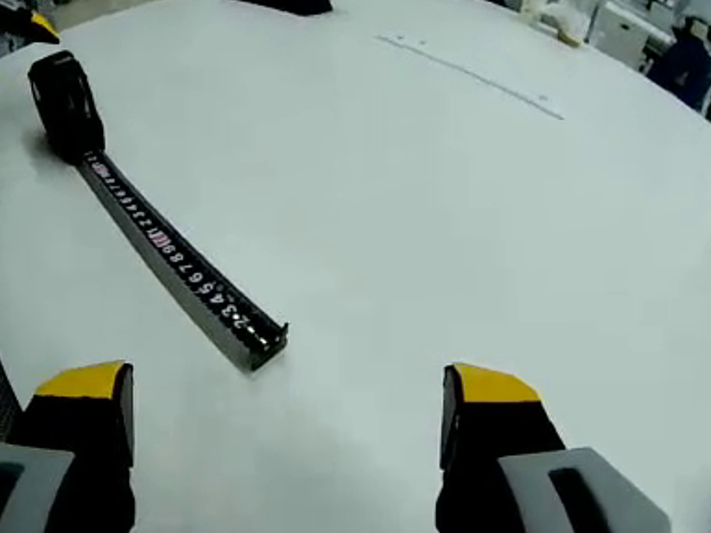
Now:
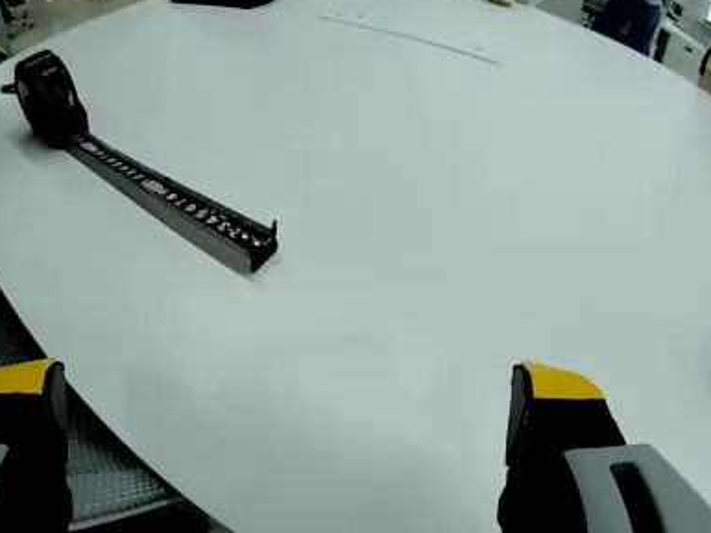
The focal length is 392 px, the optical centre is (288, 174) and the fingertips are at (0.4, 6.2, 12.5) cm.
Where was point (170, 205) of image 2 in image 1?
[174, 270]
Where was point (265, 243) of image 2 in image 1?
[272, 342]
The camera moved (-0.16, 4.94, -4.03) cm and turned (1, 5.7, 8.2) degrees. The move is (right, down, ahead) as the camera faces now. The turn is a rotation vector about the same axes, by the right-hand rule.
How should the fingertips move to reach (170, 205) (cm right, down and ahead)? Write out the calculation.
In image 1: (174, 270)
Lens distortion: small
With the camera's turn undone = (174, 270) rotated by (-1, -5.7, -8.2) degrees = (146, 299)
Parallax in y = 299 - 205 = 94 px
Pixels from centre = 299 - 174 = 125 px
Depth = (focal length * move down - pixels from centre * move ahead) / parallax = (392 * 4.94 - 125 * (-4.03)) / 94 = (1936.48 - (-503.75)) / 94 = 2440.23 / 94 = 26.0 cm
Right of the camera ~ -8.1 cm
Down from the camera ~ 2.1 cm
From the fingertips = (right, down, depth) - fingertips = (-8.1, 2.1, 26.0) - (0.4, 6.2, 12.5) = (-8.5, -4.1, 13.5) cm
Between the fingers? no
